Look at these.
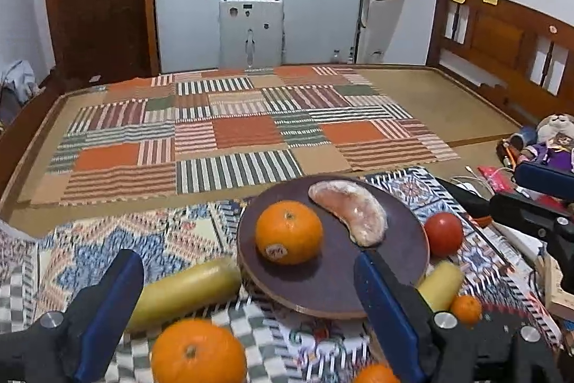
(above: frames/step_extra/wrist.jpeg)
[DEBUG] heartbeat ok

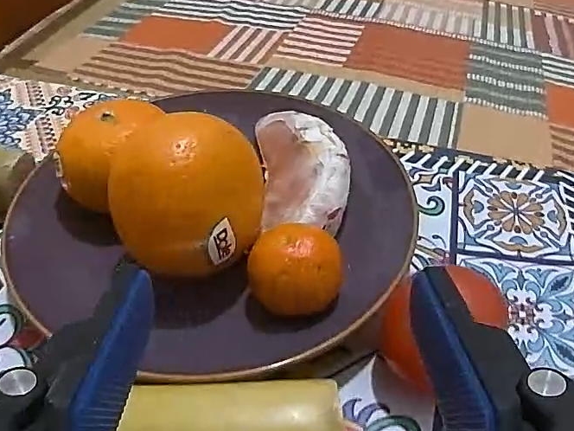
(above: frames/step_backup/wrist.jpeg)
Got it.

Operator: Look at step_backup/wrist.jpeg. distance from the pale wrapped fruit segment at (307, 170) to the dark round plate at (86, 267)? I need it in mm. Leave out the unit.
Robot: 112
